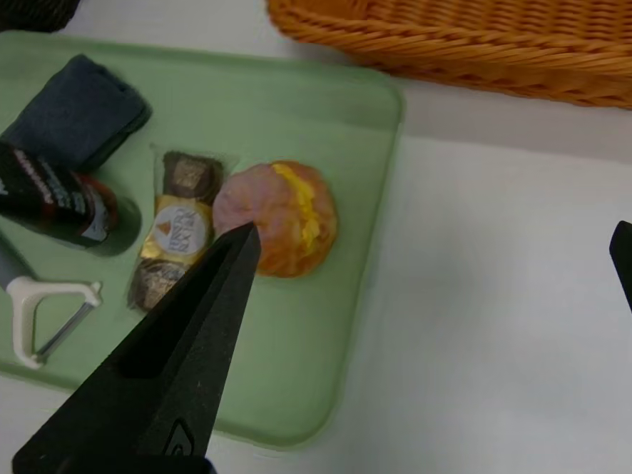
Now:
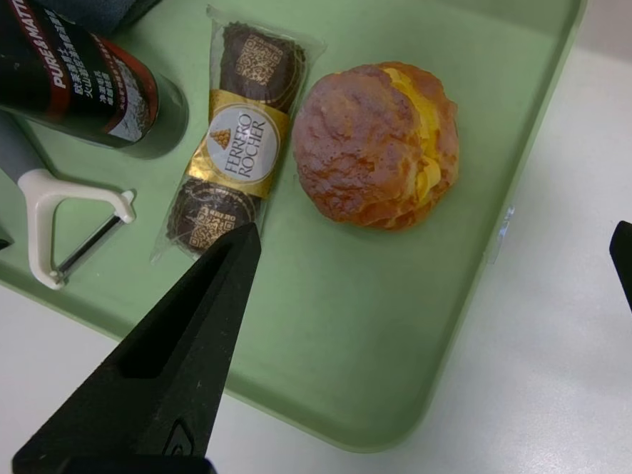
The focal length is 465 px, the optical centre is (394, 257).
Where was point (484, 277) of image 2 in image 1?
[370, 301]
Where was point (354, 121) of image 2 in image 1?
[251, 198]
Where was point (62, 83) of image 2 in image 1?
[50, 200]
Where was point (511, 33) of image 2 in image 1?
[365, 133]
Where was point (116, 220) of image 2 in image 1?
[86, 306]
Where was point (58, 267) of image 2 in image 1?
[38, 351]
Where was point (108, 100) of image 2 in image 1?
[81, 210]
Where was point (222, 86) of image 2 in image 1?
[163, 192]
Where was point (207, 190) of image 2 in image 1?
[155, 265]
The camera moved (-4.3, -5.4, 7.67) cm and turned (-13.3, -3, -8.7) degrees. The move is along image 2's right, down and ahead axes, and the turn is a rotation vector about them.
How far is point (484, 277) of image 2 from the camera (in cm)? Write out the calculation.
Match in image 1: (370, 301)
Lens distortion: small
With the camera's turn undone = (370, 301) rotated by (13.3, 3, 8.7) degrees = (396, 191)
Disparity in x = 396 - 484 = -88 px
Pixels from centre = 396 - 394 = 2 px
Depth = (focal length * move right - pixels from centre * move ahead) / disparity = (465 * (-4.3) - 2 * 7.67) / (-88) = (-1999.5 - 15.34) / (-88) = -2014.84 / (-88) = 22.9 cm
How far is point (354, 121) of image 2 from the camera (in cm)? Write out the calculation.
Match in image 1: (251, 198)
Lens distortion: small
With the camera's turn undone = (251, 198) rotated by (13.3, 3, 8.7) degrees = (289, 64)
Disparity in x = 289 - 354 = -65 px
Pixels from centre = 289 - 394 = -105 px
Depth = (focal length * move right - pixels from centre * move ahead) / disparity = (465 * (-4.3) - (-105) * 7.67) / (-65) = (-1999.5 - (-805.35)) / (-65) = -1194.15 / (-65) = 18.4 cm
